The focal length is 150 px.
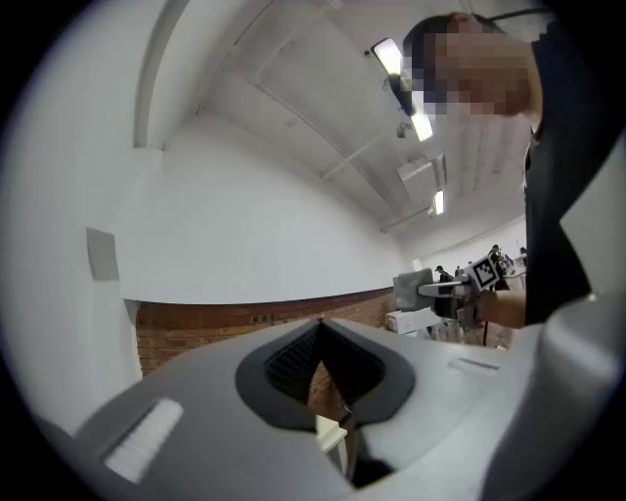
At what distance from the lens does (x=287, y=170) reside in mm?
1504

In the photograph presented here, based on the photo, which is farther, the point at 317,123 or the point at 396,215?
the point at 396,215

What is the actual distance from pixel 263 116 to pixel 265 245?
133.9cm

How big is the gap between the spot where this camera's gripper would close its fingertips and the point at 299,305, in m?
1.210

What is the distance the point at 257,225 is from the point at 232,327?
2.350 feet

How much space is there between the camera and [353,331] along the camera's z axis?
88mm

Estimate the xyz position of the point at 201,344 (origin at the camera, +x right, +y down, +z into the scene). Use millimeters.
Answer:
(-650, 552, 633)

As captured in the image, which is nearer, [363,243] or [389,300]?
[363,243]

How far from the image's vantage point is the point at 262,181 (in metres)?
1.194

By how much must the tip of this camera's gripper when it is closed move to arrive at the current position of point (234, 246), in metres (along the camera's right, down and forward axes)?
(-0.512, -0.073, 0.741)

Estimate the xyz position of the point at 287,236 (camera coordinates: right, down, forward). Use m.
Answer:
(-0.230, -0.106, 1.197)

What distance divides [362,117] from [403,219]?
2387 millimetres

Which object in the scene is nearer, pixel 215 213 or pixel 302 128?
pixel 215 213

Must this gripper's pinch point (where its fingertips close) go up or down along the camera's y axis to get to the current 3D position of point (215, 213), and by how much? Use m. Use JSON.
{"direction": "up", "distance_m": 0.278}

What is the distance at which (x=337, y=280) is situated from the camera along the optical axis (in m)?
1.497

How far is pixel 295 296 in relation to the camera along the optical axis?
3.477ft

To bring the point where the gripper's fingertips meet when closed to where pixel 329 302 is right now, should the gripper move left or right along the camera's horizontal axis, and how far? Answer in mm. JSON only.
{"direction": "right", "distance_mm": 142}

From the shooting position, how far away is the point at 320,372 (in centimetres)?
108.9

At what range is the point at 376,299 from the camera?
2.304 meters

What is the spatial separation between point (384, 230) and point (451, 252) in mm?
2675

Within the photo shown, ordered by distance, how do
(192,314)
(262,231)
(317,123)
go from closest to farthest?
(192,314) < (262,231) < (317,123)

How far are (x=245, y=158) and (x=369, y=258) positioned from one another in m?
2.105

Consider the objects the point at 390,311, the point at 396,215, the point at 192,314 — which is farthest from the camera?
the point at 396,215

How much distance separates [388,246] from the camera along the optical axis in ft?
11.173

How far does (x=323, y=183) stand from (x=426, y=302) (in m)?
2.026

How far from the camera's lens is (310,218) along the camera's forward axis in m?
1.508

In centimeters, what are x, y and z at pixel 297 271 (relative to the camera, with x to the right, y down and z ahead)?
(-13.7, 17.9, 115.8)
